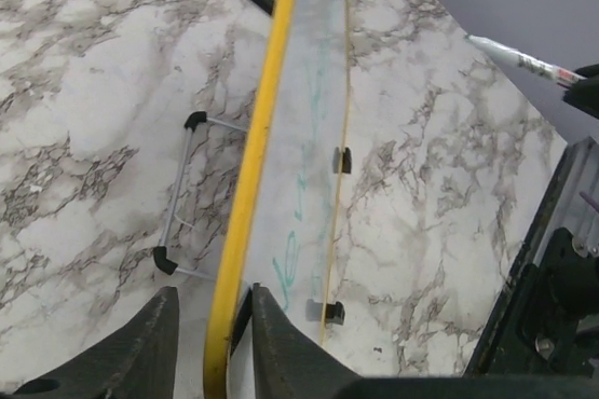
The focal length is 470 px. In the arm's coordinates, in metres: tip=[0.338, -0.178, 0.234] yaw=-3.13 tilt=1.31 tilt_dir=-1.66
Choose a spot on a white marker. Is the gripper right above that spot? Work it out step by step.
White marker: pixel (506, 55)
Going straight down, the gripper lands at: (213, 297)
Error right in the picture ≈ 0.204 m
Error up in the picture ≈ 0.190 m
Picture right, in the arm's axes = (cos(yaw), sin(yaw)) = (cos(-3.13), sin(-3.13)) = (-1.000, -0.012)
Picture up, in the arm's axes = (-sin(yaw), cos(yaw)) = (0.012, -1.000)
Move = error right * picture right + error up * picture up = 0.204 * (-1.000, -0.012) + 0.190 * (0.012, -1.000) = (-0.202, -0.192) m
Goal = tip + move = (0.338, -0.178) + (-0.202, -0.192) = (0.136, -0.370) m
Length of the move = sqrt((-0.202)^2 + (-0.192)^2) = 0.279 m
Lined up (within 0.02 m)? 0.279 >= 0.02, so no
